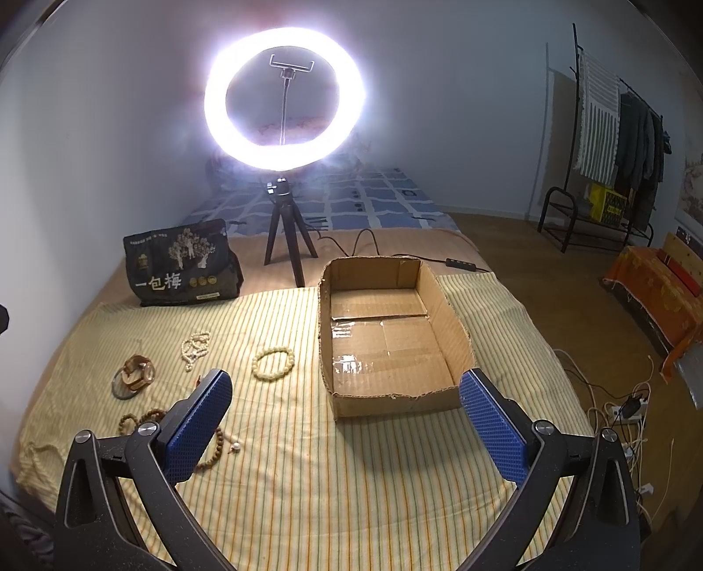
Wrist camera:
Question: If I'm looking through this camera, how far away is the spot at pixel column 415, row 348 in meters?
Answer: 0.367 meters

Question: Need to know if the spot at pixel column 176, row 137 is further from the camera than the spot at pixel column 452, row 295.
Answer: yes

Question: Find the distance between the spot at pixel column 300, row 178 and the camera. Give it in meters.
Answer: 1.172 meters

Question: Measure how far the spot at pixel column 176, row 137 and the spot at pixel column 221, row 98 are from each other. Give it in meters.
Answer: 0.735 meters

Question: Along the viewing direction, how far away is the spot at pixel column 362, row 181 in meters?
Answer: 1.221 meters

